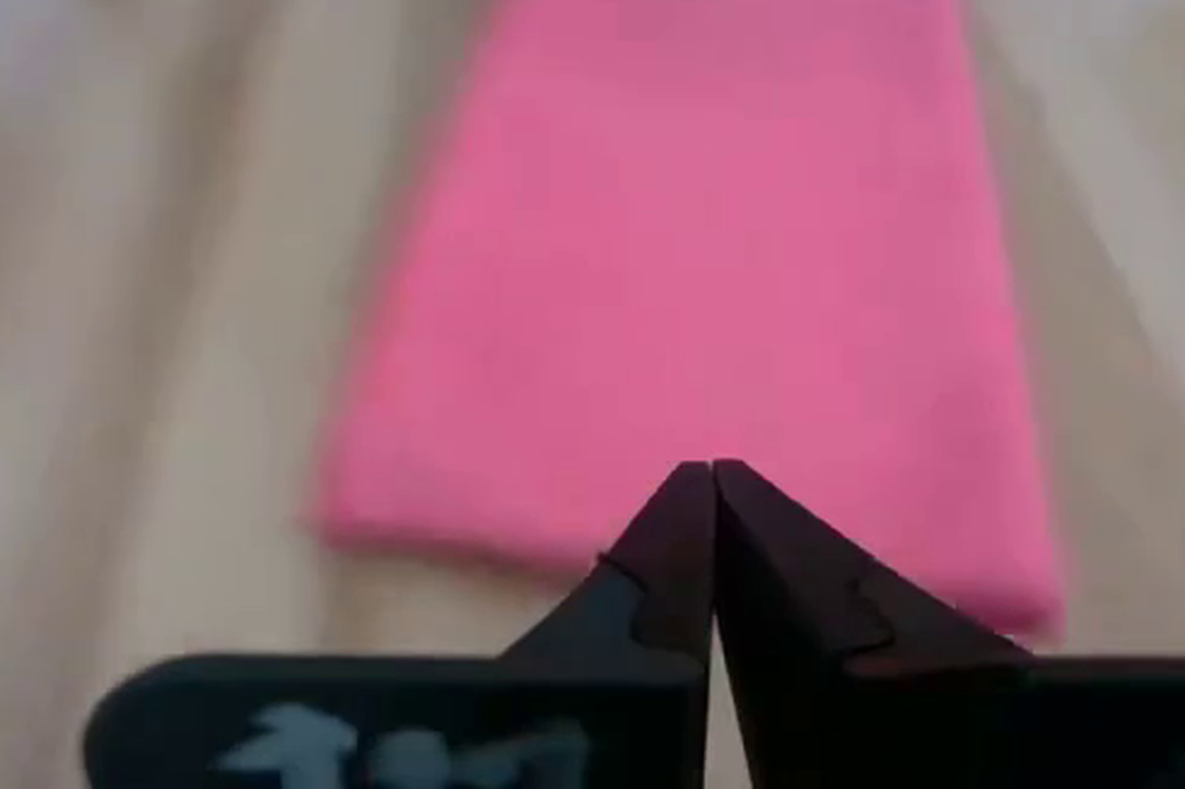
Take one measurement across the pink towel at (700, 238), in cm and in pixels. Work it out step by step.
Actual size ≈ 15.1 cm
Opposite edges: (415, 200), (1006, 280)
Apparent size = √((1006 − 415)² + (280 − 200)²) = 596 px
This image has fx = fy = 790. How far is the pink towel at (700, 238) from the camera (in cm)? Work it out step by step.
Distance from the camera = focal length × actual size ÷ apparent size = 790 × 15.1 ÷ 596 = 20.0 cm
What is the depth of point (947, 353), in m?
0.185
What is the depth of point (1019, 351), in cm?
18.7
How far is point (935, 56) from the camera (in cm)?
24.5
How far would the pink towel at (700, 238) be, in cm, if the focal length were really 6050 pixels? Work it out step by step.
Distance from the camera = focal length × actual size ÷ apparent size = 6050 × 15.1 ÷ 596 = 153.3 cm
